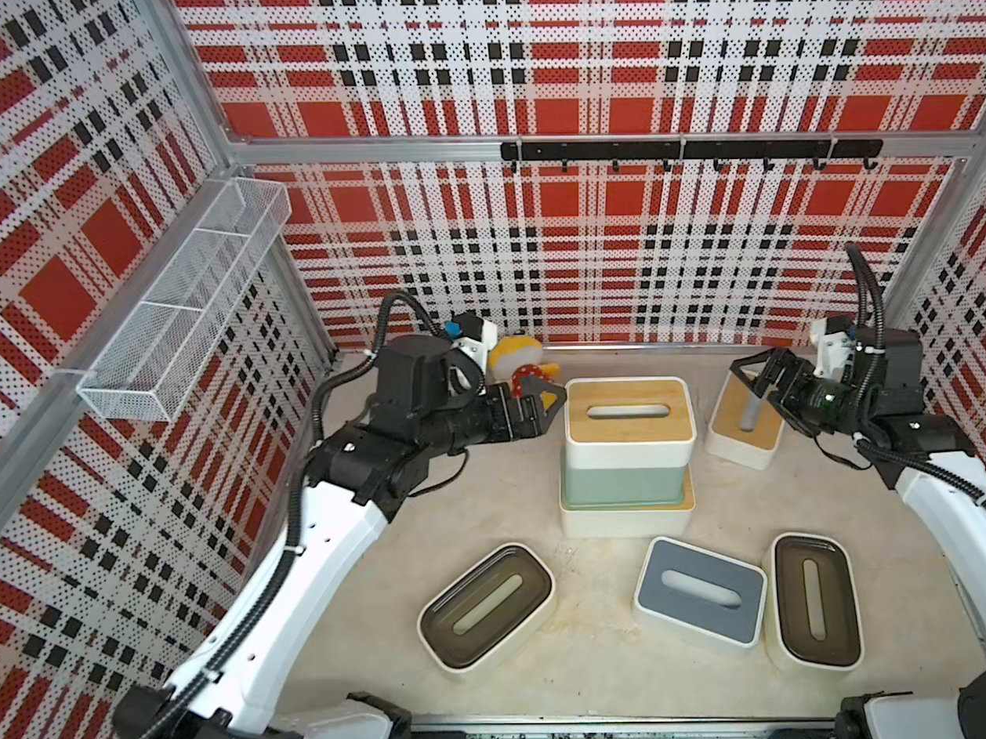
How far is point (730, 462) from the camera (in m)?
1.042
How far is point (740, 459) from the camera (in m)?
1.028
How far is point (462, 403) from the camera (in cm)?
59.4
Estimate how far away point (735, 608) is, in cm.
82.1
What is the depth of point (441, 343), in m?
0.559
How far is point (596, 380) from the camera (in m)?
0.852
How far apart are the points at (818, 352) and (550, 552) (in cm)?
52.0
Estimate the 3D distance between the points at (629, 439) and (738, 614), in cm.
30.0
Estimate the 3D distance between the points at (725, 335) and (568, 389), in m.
0.576
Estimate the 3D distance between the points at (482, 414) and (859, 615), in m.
0.605
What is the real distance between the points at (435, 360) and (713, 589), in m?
0.568
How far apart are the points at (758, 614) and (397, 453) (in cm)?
58.2
